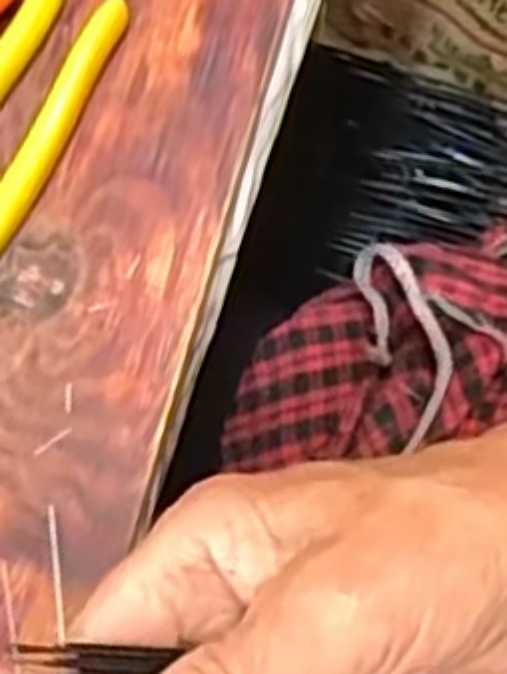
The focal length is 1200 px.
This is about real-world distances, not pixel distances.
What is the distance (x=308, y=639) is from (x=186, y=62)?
0.818 feet

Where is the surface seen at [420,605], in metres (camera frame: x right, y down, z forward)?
(0.034, 0.055, 0.248)

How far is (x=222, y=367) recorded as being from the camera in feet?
3.41

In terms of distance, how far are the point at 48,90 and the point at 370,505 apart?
23.1cm

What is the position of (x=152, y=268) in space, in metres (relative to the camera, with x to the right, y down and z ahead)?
(-0.035, -0.023, 0.409)

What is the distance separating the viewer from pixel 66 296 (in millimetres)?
410

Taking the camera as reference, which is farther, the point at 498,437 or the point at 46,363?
the point at 46,363

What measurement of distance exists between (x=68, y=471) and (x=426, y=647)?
17.4 cm

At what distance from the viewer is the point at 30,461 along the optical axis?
1.295 ft

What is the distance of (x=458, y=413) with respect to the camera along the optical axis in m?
0.56

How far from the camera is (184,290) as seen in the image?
41.0 centimetres

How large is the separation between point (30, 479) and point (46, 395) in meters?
0.03

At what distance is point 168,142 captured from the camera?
424mm

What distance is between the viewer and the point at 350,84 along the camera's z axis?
1128mm

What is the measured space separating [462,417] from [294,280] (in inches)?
20.78

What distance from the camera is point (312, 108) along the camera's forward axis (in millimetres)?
1086

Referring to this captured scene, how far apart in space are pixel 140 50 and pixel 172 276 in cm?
8.8

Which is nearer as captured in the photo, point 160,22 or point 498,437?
point 498,437

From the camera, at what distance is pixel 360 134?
3.554ft

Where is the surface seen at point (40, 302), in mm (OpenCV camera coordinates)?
(-73, -12, 410)
